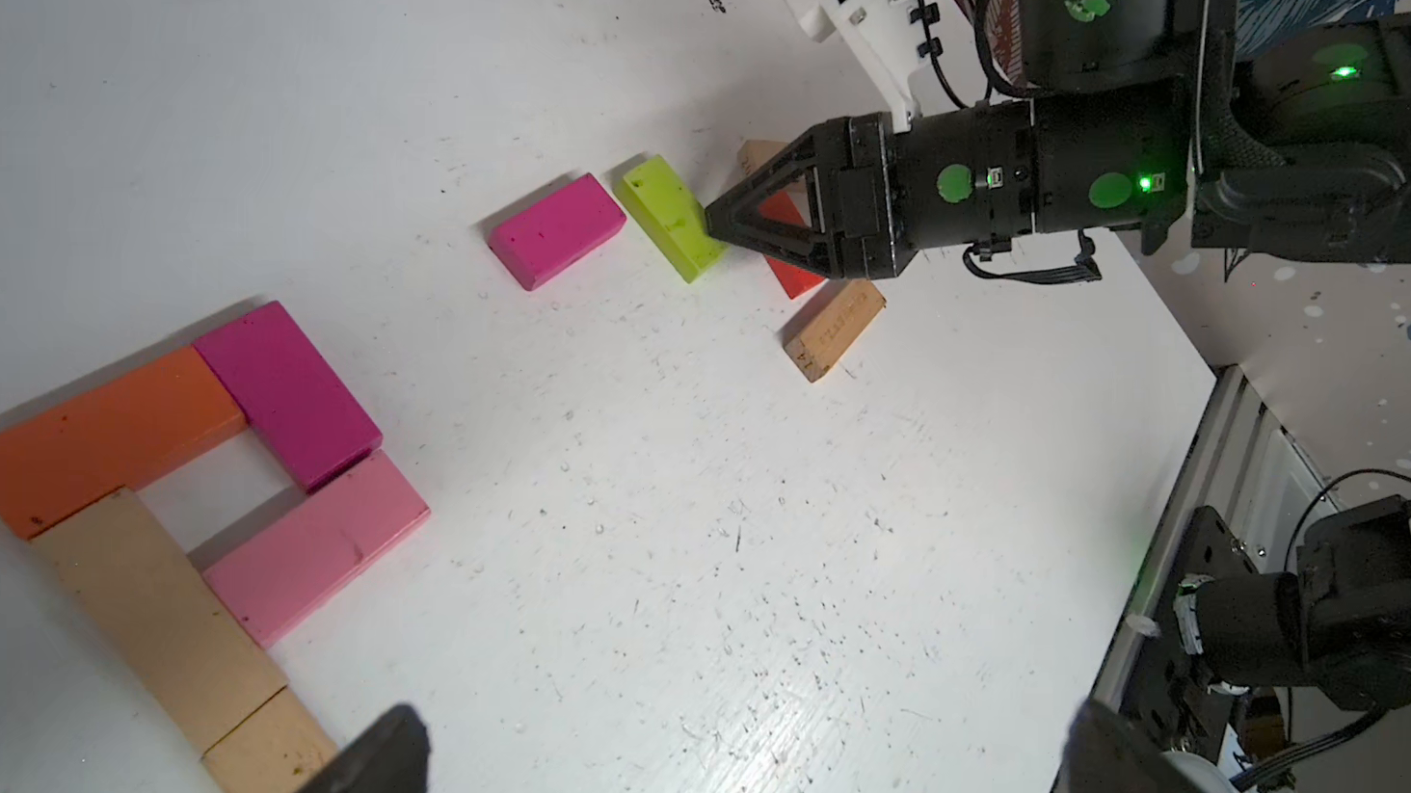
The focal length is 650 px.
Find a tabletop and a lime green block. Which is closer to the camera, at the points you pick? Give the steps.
Tabletop: at (721, 597), depth ≈ 29.4 cm
Lime green block: at (669, 217), depth ≈ 33.6 cm
Depths: 29.4 < 33.6
Closer: tabletop
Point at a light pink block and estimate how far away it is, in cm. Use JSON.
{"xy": [321, 555], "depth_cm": 21.4}
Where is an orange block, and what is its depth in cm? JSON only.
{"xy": [100, 437], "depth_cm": 19.8}
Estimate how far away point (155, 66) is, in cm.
25.5
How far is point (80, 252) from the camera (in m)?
0.223
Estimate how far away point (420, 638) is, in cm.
23.3
